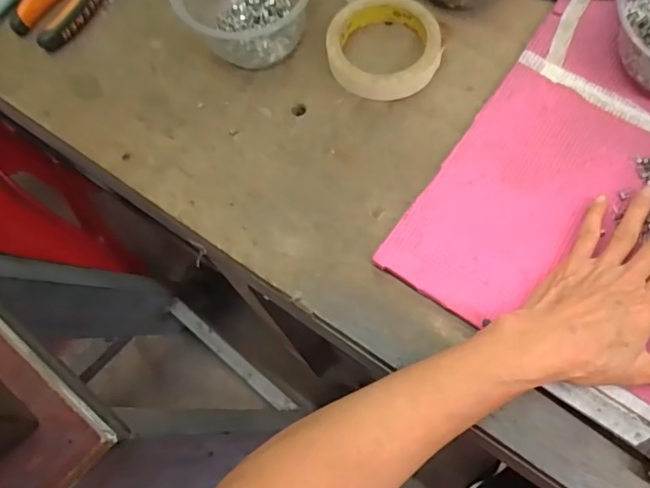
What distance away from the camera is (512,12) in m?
0.498

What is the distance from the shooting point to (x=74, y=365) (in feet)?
3.410

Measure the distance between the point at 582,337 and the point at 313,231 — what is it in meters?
0.215

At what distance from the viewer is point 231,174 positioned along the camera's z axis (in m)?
0.466

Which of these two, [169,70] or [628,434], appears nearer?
[628,434]

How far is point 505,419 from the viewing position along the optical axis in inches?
14.47

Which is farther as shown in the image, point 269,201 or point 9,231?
point 9,231

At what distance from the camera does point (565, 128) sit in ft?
1.438

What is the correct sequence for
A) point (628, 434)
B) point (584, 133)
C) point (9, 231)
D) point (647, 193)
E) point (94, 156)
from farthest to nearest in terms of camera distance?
point (9, 231), point (94, 156), point (584, 133), point (647, 193), point (628, 434)

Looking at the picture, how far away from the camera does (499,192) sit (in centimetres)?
42.1

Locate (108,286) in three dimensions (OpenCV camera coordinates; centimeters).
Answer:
(-30.5, 6.4, 81.6)

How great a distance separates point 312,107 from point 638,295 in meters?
0.300

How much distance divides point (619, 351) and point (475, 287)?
108mm

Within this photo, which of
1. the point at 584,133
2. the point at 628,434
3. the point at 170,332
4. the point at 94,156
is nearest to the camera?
the point at 628,434

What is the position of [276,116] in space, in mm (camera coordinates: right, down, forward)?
(-39, -108, 483)

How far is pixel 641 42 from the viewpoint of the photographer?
1.293ft

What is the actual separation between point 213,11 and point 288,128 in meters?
0.132

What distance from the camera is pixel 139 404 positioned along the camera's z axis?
3.512 feet

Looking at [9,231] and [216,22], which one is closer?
[216,22]

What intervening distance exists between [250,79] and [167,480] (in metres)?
0.416

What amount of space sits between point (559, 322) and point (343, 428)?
0.505ft

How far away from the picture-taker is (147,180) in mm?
465

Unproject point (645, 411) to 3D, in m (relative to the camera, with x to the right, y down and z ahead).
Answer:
(0.220, 0.115, 0.344)
